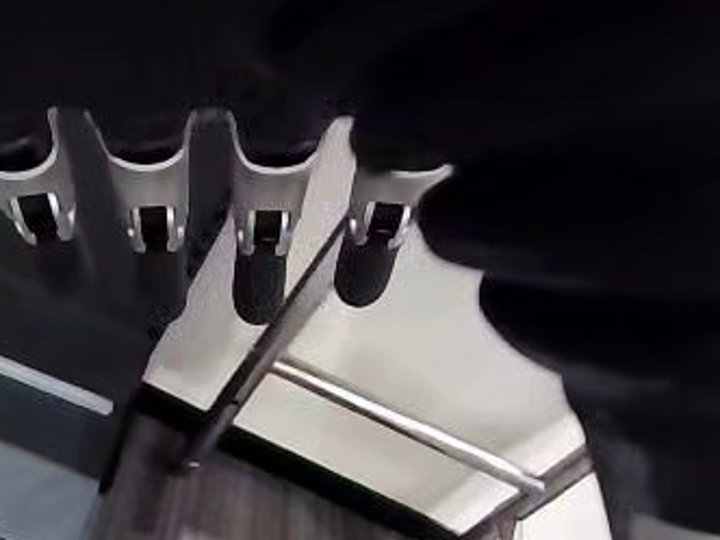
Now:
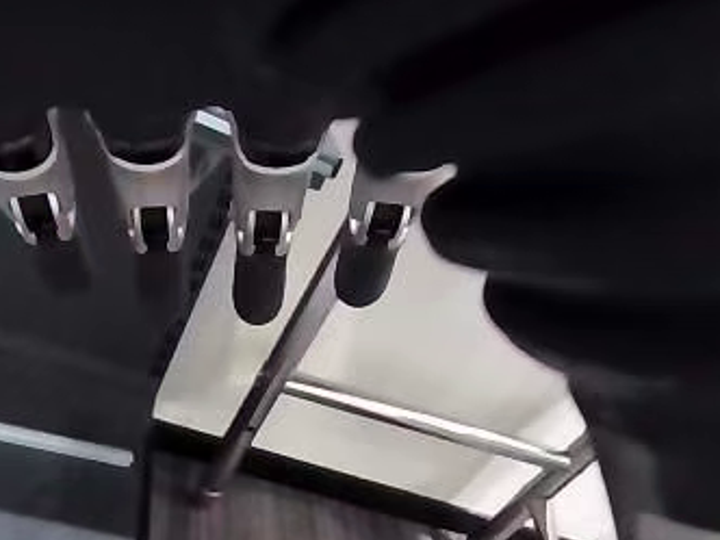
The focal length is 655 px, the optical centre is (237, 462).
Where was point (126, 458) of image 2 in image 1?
[106, 407]
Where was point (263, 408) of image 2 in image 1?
[249, 384]
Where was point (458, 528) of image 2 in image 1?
[429, 539]
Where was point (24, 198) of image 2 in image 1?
on the gripper
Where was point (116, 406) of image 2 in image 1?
[104, 357]
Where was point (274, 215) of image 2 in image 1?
on the gripper
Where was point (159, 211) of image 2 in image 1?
on the gripper
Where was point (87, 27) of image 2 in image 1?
on the gripper
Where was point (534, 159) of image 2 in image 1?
on the gripper
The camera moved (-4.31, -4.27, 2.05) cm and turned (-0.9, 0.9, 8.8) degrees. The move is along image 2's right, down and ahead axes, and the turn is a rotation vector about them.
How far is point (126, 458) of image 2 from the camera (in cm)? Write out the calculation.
Same point in image 1: (106, 407)
Lens distortion: small
With the camera's turn undone = (106, 407) rotated by (0.9, -0.9, -8.8) degrees = (87, 418)
Shift in y = 418 − 458 = -40 px
Pixels from centre = 418 − 462 = -44 px
Depth = (focal length × move down − pixels from centre × move ahead) ÷ shift = (655 × (-4.27) − (-44) × 2.05) ÷ (-40) = (-2796.85 − (-90.2)) ÷ (-40) = -2706.65 ÷ (-40) = 67.7 cm
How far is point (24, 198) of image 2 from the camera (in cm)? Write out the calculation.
Same point in image 1: it moves with the camera, so can't triangulate
Depth ≈ 12.9 cm
